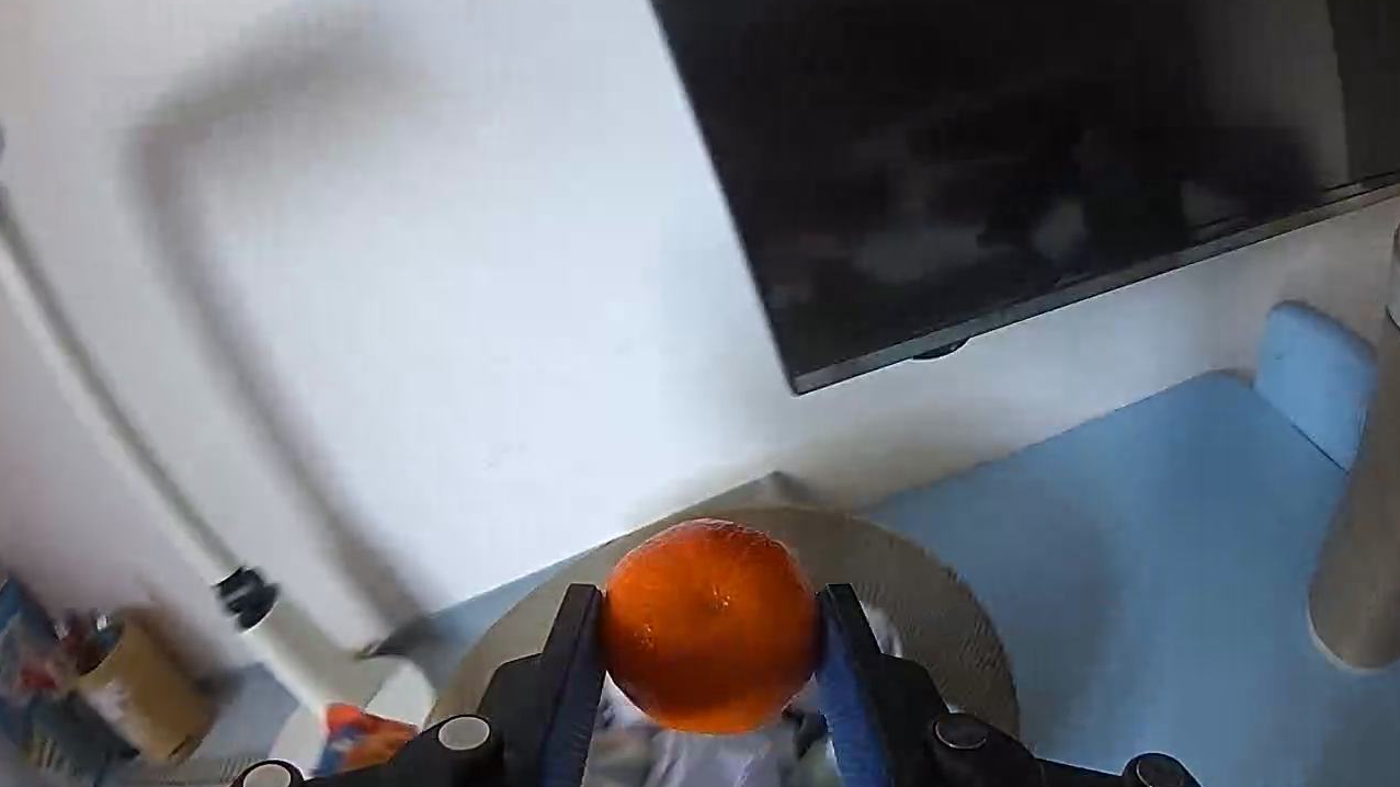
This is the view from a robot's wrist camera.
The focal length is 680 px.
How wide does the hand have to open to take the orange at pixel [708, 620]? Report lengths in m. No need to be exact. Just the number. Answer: 0.04
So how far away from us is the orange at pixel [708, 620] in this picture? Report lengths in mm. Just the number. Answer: 103
